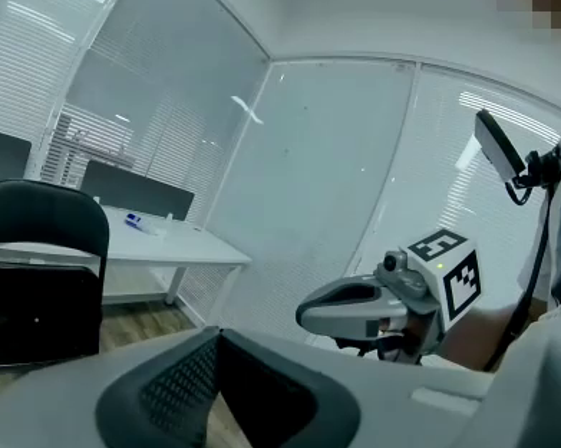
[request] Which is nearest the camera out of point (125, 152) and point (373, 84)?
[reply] Point (125, 152)
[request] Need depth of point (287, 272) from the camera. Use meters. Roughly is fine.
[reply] Approx. 1.39m
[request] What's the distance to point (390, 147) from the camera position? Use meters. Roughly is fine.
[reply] Approx. 1.25m
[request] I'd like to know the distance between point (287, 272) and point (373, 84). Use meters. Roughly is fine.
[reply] Approx. 1.37m
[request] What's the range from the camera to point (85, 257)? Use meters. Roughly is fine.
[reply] Approx. 0.53m
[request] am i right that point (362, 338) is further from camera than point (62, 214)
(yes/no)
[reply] No
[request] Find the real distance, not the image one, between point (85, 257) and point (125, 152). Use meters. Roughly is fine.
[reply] Approx. 0.77m
